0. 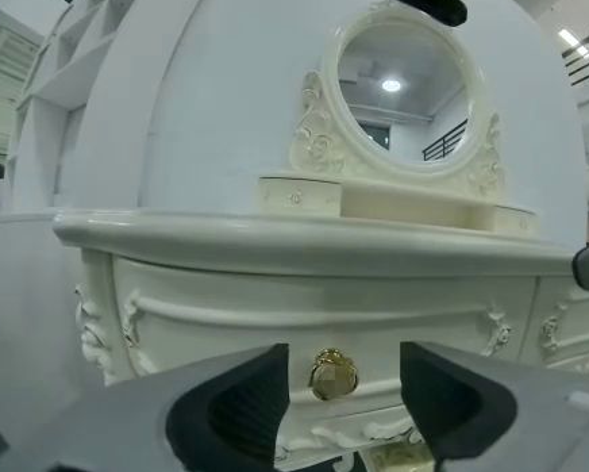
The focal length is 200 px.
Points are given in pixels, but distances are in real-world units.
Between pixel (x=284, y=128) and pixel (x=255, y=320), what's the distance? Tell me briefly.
roughly 0.532m

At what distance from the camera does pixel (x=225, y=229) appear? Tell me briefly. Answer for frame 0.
0.111m from the camera.

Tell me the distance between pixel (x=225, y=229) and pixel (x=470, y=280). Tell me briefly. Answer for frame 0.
0.171m

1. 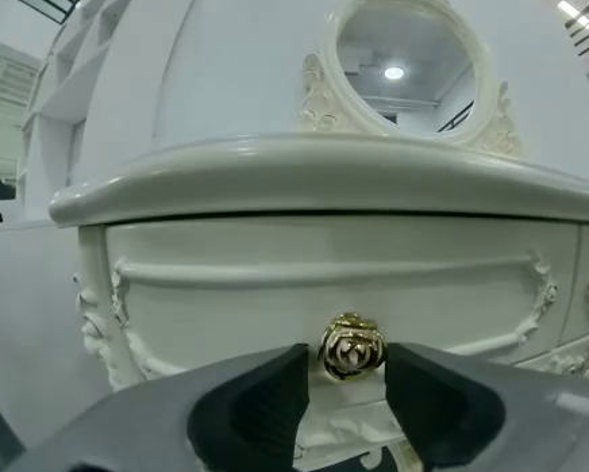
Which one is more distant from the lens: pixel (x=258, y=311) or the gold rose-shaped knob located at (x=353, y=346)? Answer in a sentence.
I think pixel (x=258, y=311).

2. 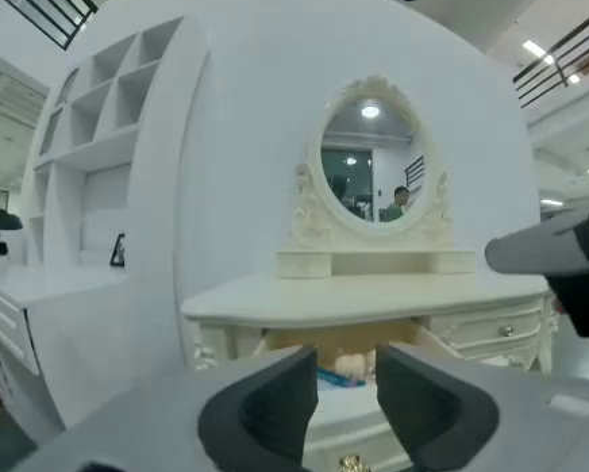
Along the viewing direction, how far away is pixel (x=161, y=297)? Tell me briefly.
0.730m from the camera.

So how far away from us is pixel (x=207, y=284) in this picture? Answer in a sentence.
Pixel (x=207, y=284) sits about 0.761m away.

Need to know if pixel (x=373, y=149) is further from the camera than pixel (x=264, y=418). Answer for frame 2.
yes

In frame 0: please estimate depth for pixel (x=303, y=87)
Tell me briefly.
0.506m or so.

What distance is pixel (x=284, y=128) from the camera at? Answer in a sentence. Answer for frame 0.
Pixel (x=284, y=128) sits about 0.524m away.

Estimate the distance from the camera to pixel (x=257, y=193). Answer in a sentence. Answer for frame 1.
Pixel (x=257, y=193) sits about 0.096m away.

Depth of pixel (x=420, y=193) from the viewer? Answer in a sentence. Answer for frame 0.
That's 0.393m.

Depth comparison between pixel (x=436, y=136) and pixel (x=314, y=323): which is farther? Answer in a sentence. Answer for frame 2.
My answer is pixel (x=436, y=136).

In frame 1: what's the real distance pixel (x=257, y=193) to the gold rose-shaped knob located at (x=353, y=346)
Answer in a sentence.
It comes to 0.087m.

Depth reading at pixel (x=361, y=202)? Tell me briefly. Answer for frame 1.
Around 0.091m.

